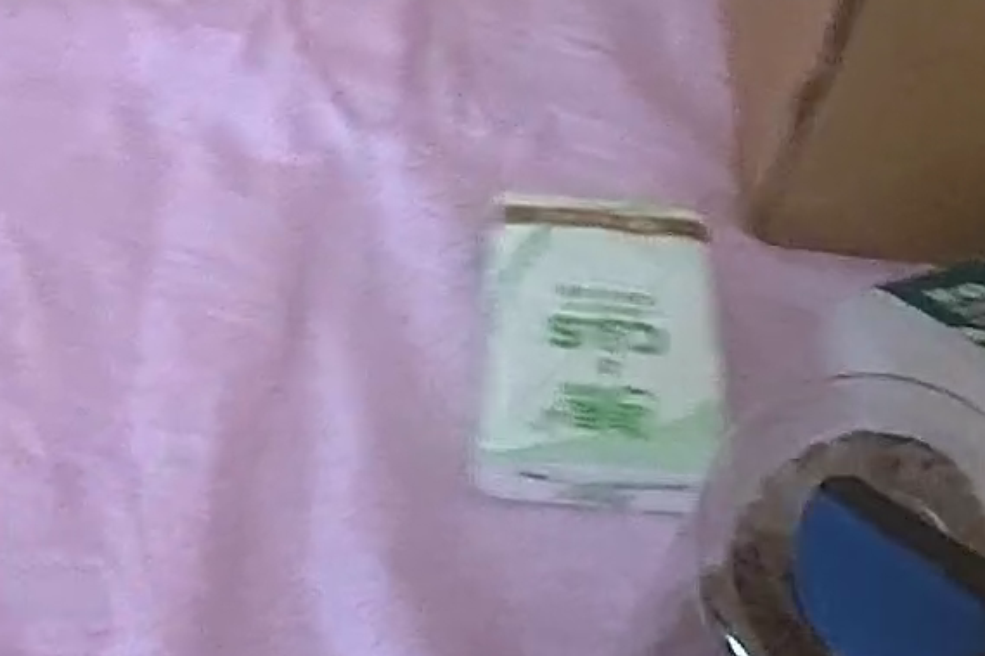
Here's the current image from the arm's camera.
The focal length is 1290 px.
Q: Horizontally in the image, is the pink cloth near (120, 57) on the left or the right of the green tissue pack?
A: Left.
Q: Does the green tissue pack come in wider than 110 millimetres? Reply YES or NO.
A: NO.
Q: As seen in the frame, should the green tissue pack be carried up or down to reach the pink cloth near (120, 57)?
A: Up.
